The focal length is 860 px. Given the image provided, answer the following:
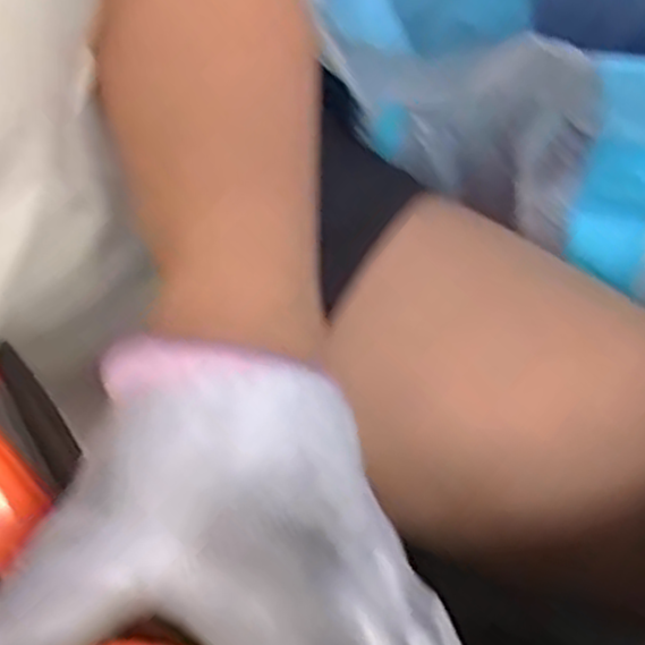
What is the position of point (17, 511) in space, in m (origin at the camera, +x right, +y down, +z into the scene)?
(-0.070, 0.046, 0.222)

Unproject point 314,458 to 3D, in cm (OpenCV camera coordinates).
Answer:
(-0.1, 3.2, 20.3)

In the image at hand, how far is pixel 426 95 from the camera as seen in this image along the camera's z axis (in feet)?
1.455

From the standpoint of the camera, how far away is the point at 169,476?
0.648ft

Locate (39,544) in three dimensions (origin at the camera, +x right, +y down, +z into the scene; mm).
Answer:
(-57, 47, 192)

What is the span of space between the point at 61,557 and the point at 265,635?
0.150 feet

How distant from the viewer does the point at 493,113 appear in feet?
1.375

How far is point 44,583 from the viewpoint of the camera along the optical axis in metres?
0.185

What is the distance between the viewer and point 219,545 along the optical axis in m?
0.187

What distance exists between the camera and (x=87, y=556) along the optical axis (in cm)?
18.9

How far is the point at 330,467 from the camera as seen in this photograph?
0.204 m

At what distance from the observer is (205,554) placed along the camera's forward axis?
0.614 feet

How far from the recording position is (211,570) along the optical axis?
0.609 feet

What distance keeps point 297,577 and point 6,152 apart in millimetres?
148
